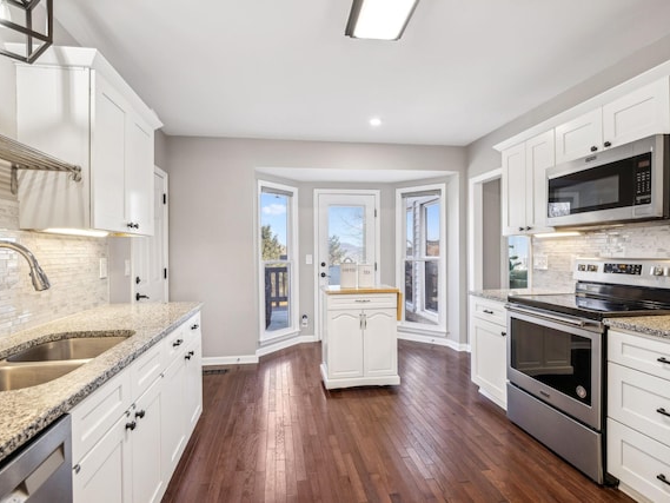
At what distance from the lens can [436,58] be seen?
246cm

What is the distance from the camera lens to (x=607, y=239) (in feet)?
8.65

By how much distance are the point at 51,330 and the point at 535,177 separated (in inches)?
131

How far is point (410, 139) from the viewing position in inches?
165

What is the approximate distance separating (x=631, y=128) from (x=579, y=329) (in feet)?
3.99

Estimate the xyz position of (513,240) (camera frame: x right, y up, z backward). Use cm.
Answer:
(215, 13, -436)

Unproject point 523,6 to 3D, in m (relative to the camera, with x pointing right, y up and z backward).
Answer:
(1.00, 1.30, -1.93)

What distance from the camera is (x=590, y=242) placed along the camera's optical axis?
278 cm

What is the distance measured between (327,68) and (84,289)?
2195mm

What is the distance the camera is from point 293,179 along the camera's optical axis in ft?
15.6

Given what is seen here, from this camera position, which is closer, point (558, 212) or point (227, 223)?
point (558, 212)

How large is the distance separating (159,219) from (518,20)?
341cm

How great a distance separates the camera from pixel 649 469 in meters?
1.73

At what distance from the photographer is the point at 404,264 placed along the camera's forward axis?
5.05 meters

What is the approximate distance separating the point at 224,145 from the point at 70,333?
2780mm

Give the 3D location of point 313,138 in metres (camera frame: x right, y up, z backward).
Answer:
(-0.24, 1.28, -4.09)

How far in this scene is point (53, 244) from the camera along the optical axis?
1.97m

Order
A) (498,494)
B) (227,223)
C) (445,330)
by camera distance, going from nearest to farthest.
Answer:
(498,494), (227,223), (445,330)

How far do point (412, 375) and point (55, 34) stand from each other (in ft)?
12.3

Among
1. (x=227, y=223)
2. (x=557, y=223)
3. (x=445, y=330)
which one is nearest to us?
(x=557, y=223)

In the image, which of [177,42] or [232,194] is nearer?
[177,42]

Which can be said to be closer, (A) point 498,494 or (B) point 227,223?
(A) point 498,494

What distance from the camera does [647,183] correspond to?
2010 millimetres
